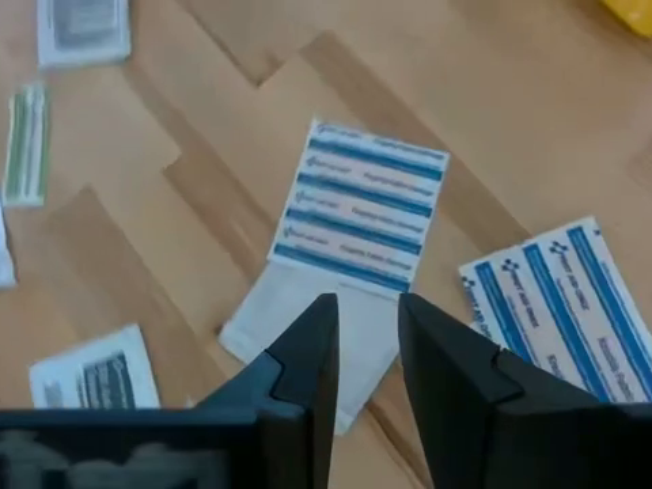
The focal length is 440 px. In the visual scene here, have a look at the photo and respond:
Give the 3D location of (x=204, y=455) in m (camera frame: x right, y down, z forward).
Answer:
(-0.010, 0.017, 0.036)

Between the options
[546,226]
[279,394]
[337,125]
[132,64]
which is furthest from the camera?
[132,64]

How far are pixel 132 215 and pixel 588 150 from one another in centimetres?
19.5

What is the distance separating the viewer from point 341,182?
0.614 feet

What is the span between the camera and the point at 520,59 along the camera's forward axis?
182 mm

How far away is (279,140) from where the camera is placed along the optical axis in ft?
0.64

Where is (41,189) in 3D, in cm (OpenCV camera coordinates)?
(-13.5, -2.6, 21.1)

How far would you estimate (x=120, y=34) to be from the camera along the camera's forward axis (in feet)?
0.70

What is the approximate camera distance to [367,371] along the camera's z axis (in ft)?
0.57

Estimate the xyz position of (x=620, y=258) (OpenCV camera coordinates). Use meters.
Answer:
(0.112, 0.005, 0.165)

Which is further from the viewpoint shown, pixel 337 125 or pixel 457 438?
pixel 337 125

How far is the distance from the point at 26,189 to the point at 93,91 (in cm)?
5.6

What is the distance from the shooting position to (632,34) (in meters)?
0.17

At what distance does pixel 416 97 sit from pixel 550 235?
0.259ft

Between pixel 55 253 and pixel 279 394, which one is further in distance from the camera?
pixel 55 253

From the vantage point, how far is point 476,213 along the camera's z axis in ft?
0.58

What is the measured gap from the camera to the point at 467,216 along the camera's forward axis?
176 mm

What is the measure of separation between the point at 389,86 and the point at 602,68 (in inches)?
3.41

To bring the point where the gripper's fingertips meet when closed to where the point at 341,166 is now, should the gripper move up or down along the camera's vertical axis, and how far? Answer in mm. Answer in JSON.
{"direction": "up", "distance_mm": 51}

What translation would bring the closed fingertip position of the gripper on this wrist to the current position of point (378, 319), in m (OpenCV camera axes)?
(0.008, 0.012, 0.068)

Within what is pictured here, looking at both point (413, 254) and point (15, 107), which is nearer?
point (413, 254)

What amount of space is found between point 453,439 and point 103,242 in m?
0.18

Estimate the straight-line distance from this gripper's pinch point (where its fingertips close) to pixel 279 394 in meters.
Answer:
0.05

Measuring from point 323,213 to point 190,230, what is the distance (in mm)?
59

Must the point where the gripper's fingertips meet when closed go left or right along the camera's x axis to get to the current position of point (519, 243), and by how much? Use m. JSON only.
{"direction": "right", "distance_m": 0.063}

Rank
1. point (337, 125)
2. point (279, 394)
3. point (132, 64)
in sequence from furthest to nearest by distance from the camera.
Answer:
point (132, 64)
point (337, 125)
point (279, 394)

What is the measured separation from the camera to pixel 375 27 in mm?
194
